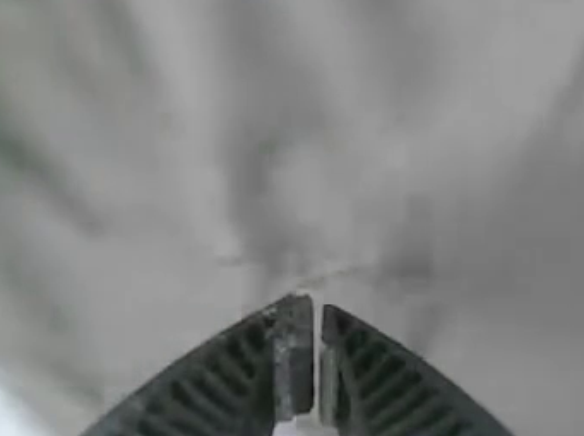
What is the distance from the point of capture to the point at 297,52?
0.482ft

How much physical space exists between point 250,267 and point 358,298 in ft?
0.081

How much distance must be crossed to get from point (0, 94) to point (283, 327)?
0.250 ft

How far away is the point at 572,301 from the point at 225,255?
3.03 inches

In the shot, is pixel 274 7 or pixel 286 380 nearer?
pixel 286 380

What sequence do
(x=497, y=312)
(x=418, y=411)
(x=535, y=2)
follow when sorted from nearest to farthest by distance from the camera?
(x=418, y=411), (x=535, y=2), (x=497, y=312)

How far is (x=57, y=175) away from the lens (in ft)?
0.534

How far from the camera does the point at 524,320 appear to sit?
0.169m

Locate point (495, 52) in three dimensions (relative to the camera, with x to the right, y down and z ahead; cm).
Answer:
(3.9, -3.2, 14.4)

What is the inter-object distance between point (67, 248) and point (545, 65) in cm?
10.6

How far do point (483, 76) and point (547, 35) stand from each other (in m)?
0.014

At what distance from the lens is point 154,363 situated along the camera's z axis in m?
0.183

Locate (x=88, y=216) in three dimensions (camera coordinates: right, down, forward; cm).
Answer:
(-4.2, 0.0, 16.7)

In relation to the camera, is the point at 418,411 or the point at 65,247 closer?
the point at 418,411

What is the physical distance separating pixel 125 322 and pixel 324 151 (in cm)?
6.1

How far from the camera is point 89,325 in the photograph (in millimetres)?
179

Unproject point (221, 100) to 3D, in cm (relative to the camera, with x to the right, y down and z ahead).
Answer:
(-1.4, -2.3, 15.2)

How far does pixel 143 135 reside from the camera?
0.516 feet

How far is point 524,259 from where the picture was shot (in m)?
0.163

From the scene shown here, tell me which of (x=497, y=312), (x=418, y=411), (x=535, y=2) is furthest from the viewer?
(x=497, y=312)

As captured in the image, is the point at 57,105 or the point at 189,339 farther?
the point at 189,339

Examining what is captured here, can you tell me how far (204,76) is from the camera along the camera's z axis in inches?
5.93

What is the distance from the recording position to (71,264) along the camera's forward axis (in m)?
0.172
